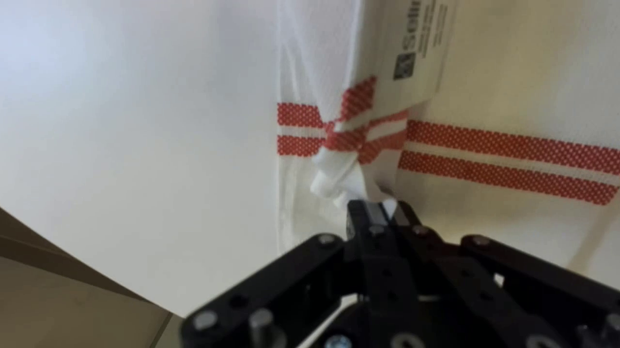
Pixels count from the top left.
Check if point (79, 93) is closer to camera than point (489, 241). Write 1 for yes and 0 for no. 0
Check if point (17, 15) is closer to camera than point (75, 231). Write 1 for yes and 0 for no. 1
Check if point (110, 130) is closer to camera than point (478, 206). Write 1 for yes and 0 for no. 0
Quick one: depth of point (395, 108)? Its depth is about 0.130 m.
